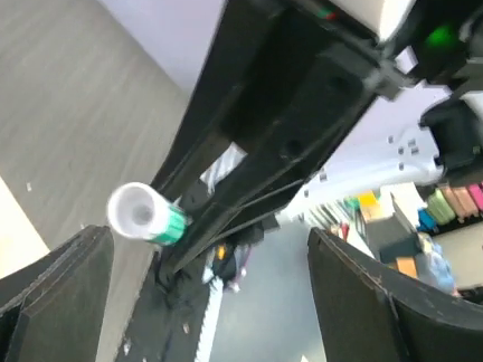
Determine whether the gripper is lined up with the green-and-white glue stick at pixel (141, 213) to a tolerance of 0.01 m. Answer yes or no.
No.
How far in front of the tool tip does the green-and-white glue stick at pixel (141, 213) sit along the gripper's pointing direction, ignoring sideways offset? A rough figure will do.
Around 0.01 m to go.
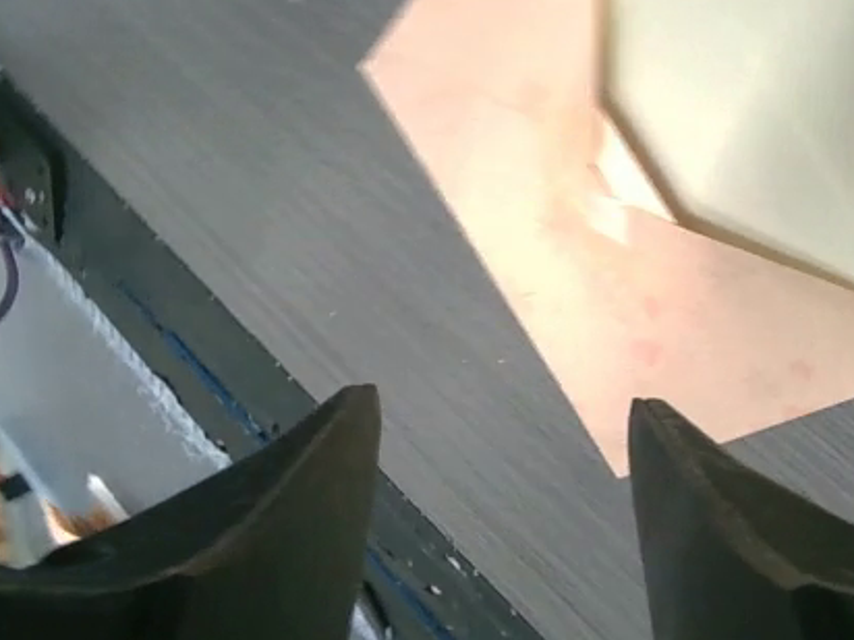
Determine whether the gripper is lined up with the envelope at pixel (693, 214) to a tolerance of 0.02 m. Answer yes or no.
No.
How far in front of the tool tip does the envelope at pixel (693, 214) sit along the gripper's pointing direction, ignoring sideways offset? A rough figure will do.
Around 0.07 m to go.
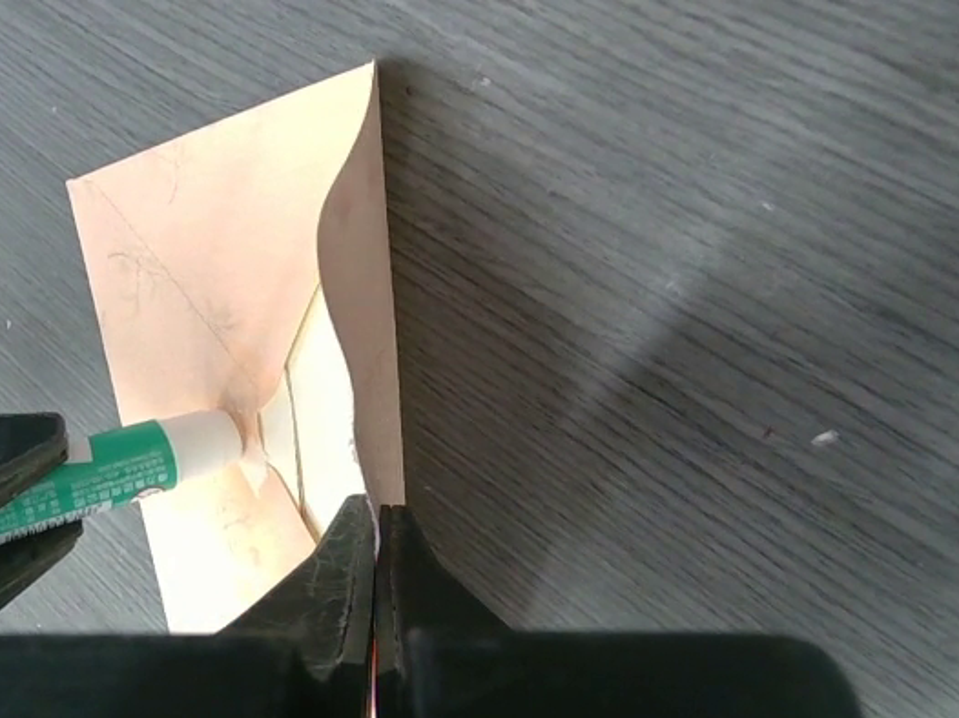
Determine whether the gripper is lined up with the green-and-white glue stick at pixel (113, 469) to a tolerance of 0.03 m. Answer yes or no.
No.
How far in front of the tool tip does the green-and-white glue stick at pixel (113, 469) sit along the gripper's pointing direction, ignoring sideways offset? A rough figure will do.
Around 0.02 m to go.
